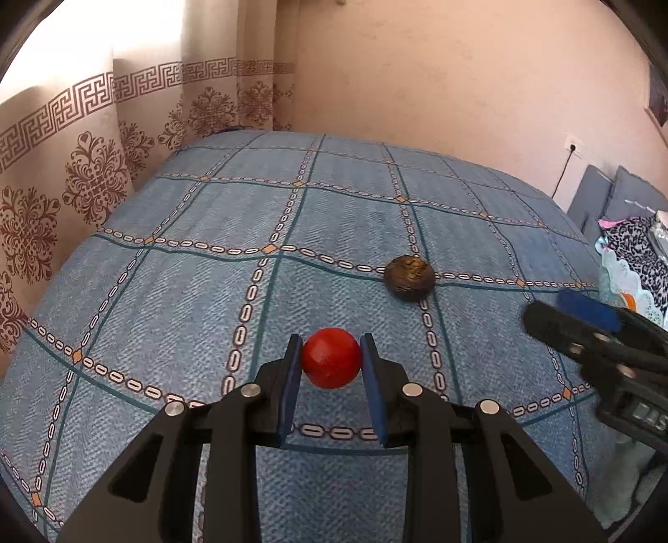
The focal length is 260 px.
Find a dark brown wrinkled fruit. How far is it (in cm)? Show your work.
Pixel: (409, 277)
Opposite edges: (389, 262), (428, 292)
Size in the image = √((428 − 389)² + (292 − 262)²) = 49 px
Actual size ≈ 3.7 cm
Distance = focal length × actual size ÷ size in the image = 260 × 3.7 ÷ 49 = 19.6 cm
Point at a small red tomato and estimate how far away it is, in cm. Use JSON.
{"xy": [330, 355], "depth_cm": 10.9}
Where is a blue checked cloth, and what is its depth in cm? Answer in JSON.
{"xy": [258, 238], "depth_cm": 21.5}
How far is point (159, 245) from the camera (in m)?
0.196
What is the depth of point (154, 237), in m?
0.202
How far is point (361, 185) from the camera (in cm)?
31.3
